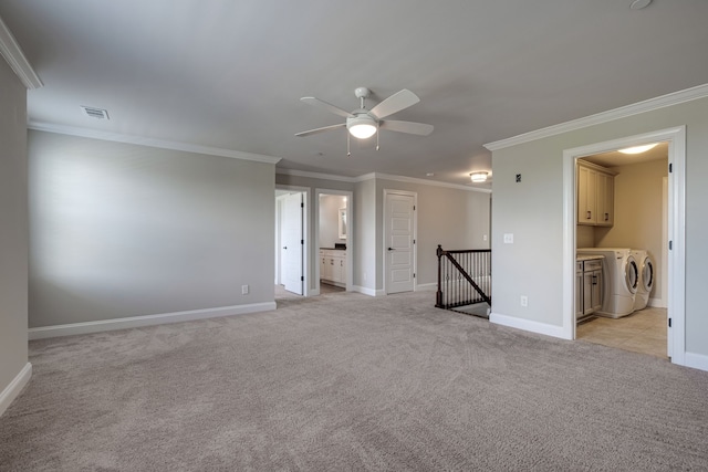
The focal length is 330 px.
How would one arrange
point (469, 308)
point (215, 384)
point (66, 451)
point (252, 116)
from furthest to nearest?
1. point (469, 308)
2. point (252, 116)
3. point (215, 384)
4. point (66, 451)

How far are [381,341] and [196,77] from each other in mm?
3101

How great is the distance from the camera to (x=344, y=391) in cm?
244

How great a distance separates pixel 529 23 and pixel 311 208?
493 cm

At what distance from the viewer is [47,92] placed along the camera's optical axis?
9.70 ft

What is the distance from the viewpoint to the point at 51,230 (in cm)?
379

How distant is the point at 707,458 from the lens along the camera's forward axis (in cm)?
170

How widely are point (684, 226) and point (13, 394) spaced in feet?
18.4

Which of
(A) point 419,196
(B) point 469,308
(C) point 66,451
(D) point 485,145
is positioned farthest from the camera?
(A) point 419,196

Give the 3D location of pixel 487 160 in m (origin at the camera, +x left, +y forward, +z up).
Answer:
(-2.22, 5.42, 1.25)

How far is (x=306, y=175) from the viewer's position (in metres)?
6.41

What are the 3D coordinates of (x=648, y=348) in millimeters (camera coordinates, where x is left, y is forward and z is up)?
(-3050, 3363, -1167)

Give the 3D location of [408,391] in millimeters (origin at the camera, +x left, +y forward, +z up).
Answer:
(-410, 2436, -1169)

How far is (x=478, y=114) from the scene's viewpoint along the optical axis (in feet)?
11.2

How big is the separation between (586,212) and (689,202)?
2.16 m

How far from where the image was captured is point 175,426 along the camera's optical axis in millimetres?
2000

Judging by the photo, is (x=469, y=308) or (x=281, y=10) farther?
(x=469, y=308)

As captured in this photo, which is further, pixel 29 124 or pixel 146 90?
pixel 29 124

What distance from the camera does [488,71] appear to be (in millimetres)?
2551

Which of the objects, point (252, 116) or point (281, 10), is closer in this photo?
point (281, 10)

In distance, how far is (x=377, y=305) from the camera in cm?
553

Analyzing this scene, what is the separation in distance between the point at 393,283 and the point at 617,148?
14.2ft

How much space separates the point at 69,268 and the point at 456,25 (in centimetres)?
476
